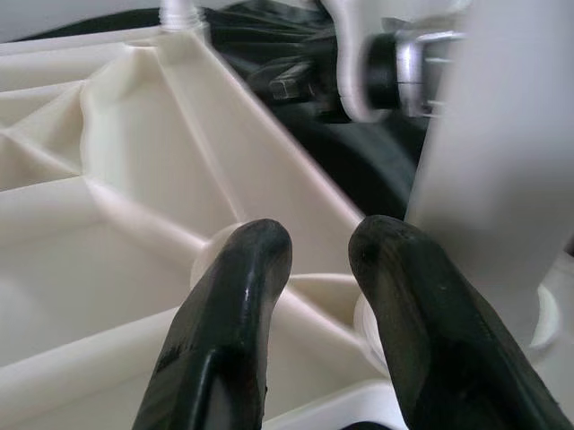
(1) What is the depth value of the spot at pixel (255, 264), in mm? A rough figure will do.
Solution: ~74 millimeters
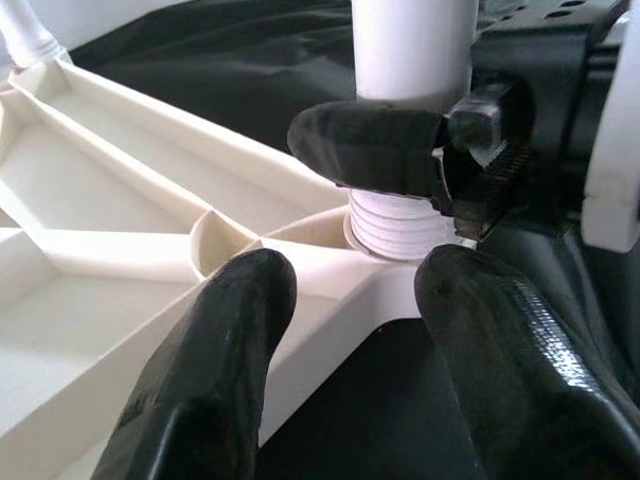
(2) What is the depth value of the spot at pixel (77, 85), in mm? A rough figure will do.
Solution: ~335 millimeters
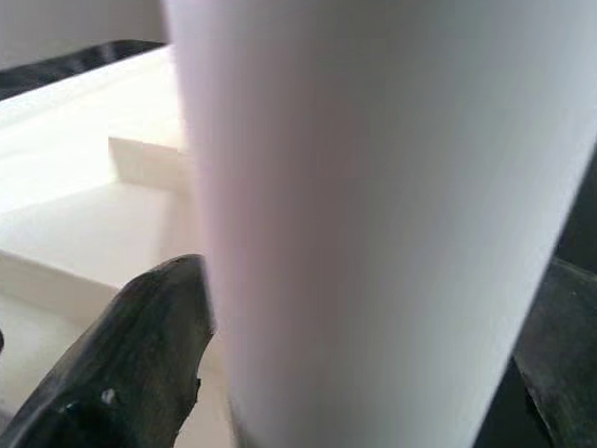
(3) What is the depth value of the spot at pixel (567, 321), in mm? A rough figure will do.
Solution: ~68 millimeters
